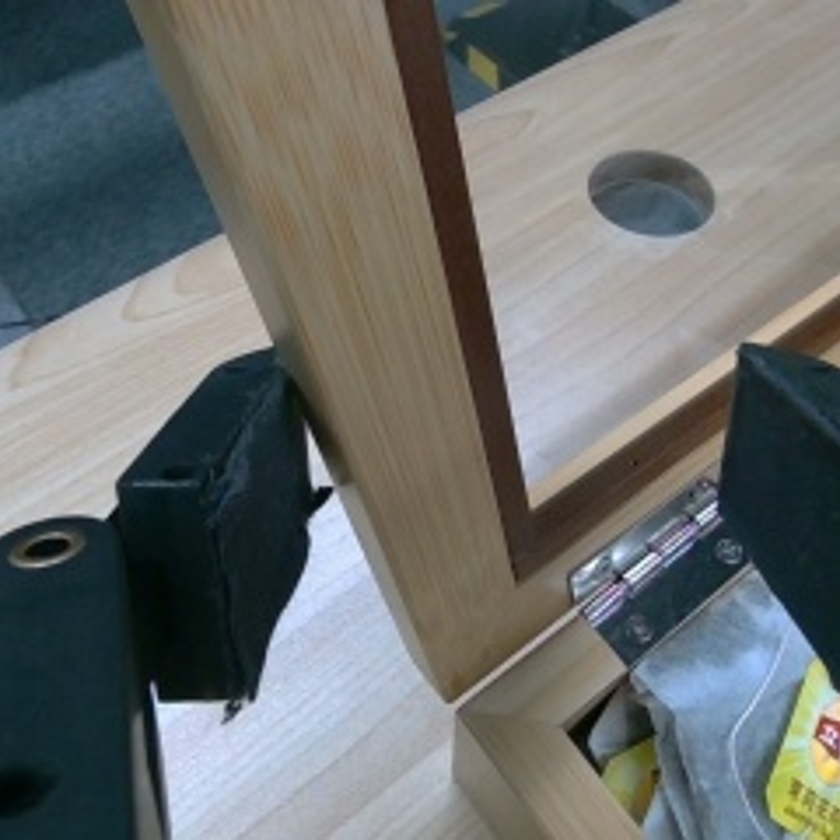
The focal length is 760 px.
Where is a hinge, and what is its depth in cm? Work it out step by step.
Pixel: (673, 558)
Endpoints: (635, 530), (693, 609)
Apparent span = √((693 − 635)² + (609 − 530)²) = 98 px
Physical span ≈ 1.8 cm
Distance = focal length × physical span / apparent span = 760 × 1.8 / 98 = 14.0 cm
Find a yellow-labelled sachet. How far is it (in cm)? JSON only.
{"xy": [838, 726], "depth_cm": 14.2}
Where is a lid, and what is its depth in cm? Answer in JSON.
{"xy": [477, 414], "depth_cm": 10.0}
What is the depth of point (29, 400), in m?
0.243
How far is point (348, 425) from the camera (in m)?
0.081
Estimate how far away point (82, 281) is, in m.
1.123
